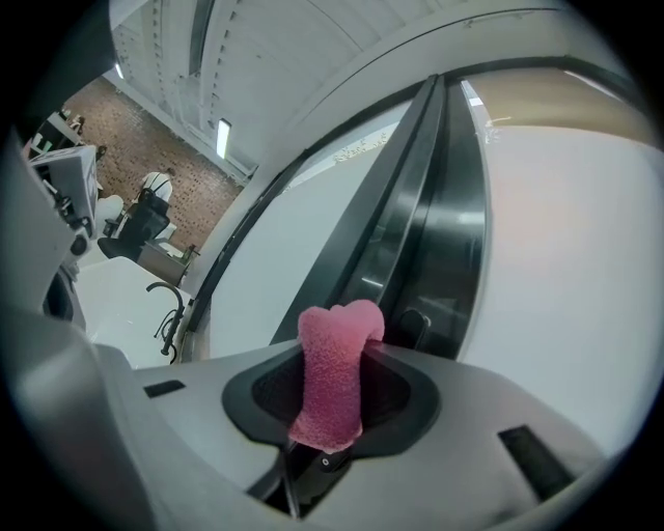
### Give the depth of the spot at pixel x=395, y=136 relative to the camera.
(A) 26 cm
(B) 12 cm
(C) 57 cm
(A)

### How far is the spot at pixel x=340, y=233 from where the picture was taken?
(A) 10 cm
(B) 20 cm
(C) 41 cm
(B)

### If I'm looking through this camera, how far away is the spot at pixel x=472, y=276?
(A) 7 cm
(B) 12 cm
(B)

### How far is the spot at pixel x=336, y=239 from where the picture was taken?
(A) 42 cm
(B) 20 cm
(B)

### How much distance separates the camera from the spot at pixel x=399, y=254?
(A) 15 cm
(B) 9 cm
(A)

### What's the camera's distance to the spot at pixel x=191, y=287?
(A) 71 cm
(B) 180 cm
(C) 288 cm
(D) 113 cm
(B)

